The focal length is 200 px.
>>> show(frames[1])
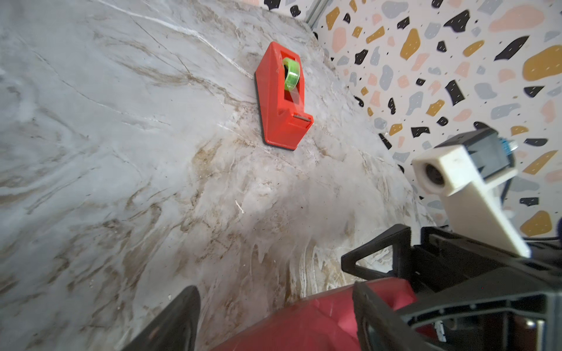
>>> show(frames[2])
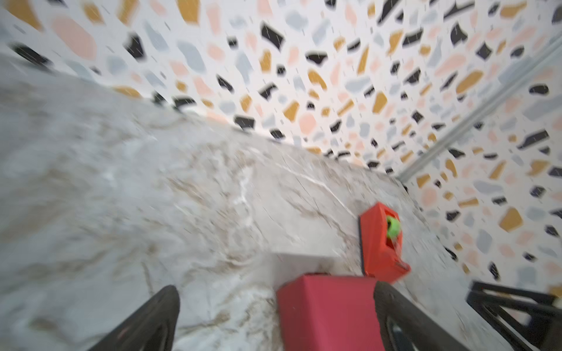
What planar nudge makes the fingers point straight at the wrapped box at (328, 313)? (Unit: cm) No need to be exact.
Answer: right 6 / down 13
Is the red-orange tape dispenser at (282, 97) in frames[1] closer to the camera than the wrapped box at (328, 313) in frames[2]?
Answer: No.
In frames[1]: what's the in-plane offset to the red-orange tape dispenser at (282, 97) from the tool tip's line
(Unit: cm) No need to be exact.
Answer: right 1 / up 7
